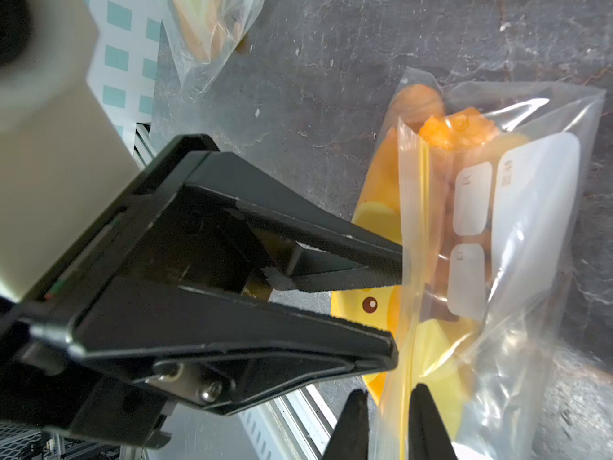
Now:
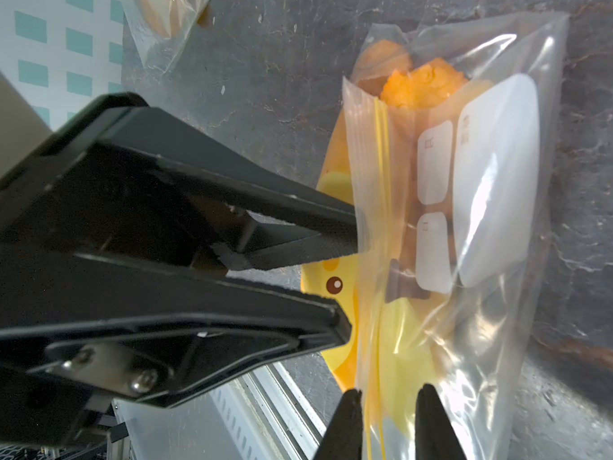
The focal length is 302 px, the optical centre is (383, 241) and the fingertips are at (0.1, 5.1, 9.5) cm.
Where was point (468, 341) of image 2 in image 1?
[493, 363]
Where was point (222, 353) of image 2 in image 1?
[279, 370]
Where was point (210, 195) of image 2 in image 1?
[274, 230]
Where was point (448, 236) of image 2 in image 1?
[486, 266]
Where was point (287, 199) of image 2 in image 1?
[344, 238]
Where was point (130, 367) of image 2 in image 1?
[200, 379]
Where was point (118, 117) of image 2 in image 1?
[200, 161]
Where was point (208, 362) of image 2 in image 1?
[266, 377]
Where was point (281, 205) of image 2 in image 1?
[339, 243]
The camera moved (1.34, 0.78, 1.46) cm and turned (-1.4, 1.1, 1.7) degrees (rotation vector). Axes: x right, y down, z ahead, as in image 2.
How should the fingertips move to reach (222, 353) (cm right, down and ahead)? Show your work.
Same point in image 1: (279, 370)
Lens distortion: small
With the camera's turn undone = (279, 370) rotated by (1.4, -1.1, -1.7) degrees = (277, 365)
Parallax in x = 277 − 222 = 55 px
Pixels from centre = 277 − 383 = -106 px
Depth = (focal length × move right − pixels from centre × move ahead) / parallax = (302 × 1.34 − (-106) × 1.46) / 55 = (404.68 − (-154.76)) / 55 = 559.44 / 55 = 10.2 cm
Right of the camera ≈ -5.5 cm
Down from the camera ≈ 3.5 cm
Offset = (right, down, depth) − fingertips = (-5.5, 3.5, 10.2) − (0.1, 5.1, 9.5) = (-5.6, -1.6, 0.7) cm
Would closing now pinch that exact spot? no
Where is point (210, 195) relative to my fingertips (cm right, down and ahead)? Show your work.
Same point in image 1: (274, 230)
Lens distortion: small
With the camera's turn undone = (274, 230) rotated by (1.4, -1.1, -1.7) degrees = (267, 226)
Parallax in x = 267 − 210 = 57 px
Pixels from centre = 267 − 383 = -116 px
Depth = (focal length × move right − pixels from centre × move ahead) / parallax = (302 × 1.34 − (-116) × 1.46) / 57 = (404.68 − (-169.36)) / 57 = 574.04 / 57 = 10.1 cm
Right of the camera = (x − centre x) × depth / focal length = (210 − 383) × 10.1 / 302 = -5.8 cm
Down from the camera = (y − centre y) × depth / focal length = (195 − 241) × 10.1 / 302 = -1.5 cm
Offset = (right, down, depth) − fingertips = (-5.8, -1.5, 10.1) − (0.1, 5.1, 9.5) = (-5.9, -6.6, 0.6) cm
Would closing now pinch that exact spot? no
